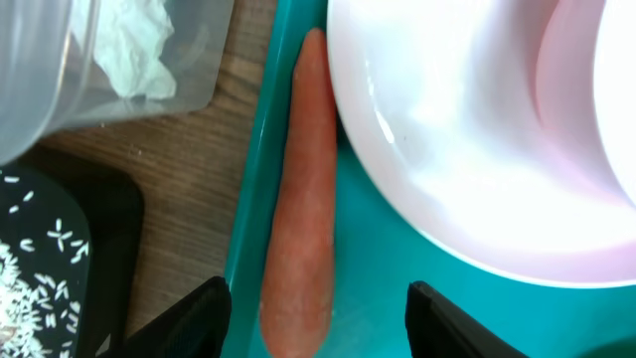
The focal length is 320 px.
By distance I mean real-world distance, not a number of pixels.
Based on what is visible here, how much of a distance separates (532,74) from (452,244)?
7.2cm

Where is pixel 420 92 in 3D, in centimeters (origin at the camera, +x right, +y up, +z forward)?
(4.1, 3.5, 13.0)

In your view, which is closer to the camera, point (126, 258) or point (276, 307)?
point (276, 307)

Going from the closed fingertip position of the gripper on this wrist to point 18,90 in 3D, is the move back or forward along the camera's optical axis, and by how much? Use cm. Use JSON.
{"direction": "back", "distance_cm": 4.6}

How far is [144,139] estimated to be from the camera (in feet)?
0.487

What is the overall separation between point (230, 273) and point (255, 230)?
0.026m

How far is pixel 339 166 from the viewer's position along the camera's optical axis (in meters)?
0.142

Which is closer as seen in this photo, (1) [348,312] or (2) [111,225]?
(2) [111,225]

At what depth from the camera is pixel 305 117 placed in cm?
12.2

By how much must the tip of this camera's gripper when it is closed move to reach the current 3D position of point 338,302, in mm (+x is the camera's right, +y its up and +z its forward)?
(10, -25, 60)

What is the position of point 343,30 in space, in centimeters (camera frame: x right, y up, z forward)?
(0.9, 5.4, 11.7)

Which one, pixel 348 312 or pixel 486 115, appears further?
pixel 348 312

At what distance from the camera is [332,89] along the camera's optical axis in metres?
0.123

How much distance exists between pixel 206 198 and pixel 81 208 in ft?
0.165

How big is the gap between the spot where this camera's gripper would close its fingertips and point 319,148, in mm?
53

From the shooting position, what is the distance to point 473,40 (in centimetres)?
12.4

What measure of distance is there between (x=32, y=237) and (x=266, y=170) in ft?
0.406

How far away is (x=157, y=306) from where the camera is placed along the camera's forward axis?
6.47 inches

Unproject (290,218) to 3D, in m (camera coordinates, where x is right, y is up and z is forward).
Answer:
(-0.011, -0.015, 0.123)

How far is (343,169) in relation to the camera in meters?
0.142

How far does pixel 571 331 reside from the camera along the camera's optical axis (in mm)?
148

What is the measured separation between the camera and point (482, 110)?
0.425 ft

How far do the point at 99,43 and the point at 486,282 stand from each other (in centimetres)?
19.3

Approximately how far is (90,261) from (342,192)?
9.9cm

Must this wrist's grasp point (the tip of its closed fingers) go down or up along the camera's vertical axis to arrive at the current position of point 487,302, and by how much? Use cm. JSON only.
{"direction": "down", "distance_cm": 2.3}
